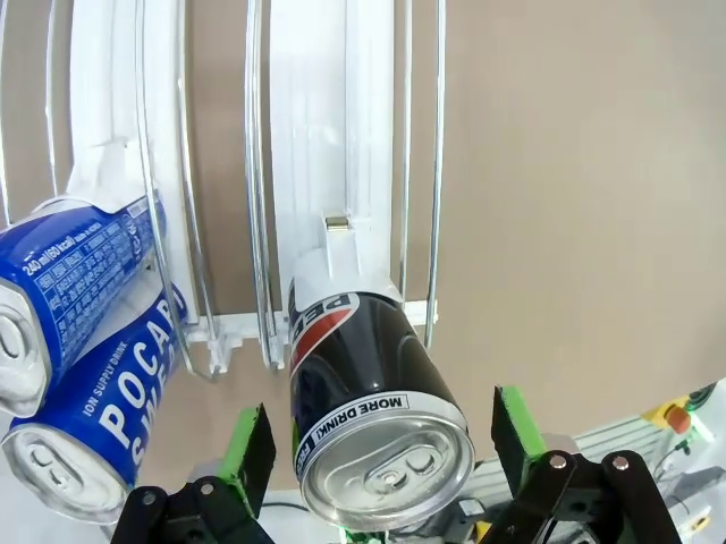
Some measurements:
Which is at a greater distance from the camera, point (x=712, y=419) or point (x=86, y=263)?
point (x=712, y=419)
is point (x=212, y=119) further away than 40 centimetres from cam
no
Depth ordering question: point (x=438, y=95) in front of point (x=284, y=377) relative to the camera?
yes
